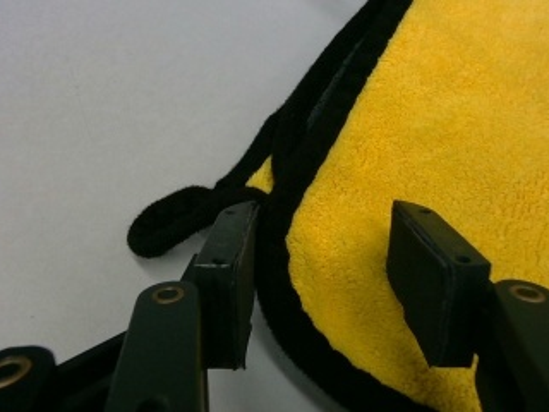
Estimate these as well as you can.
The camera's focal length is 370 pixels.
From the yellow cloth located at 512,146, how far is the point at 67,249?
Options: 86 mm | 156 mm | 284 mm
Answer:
156 mm
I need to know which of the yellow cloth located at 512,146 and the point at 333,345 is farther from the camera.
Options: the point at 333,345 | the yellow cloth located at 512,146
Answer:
the yellow cloth located at 512,146
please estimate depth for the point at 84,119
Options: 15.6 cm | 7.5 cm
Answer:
15.6 cm
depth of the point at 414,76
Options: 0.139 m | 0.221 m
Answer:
0.139 m
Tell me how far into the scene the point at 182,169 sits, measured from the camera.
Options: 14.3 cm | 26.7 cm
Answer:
14.3 cm
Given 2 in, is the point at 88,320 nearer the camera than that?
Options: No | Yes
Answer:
No
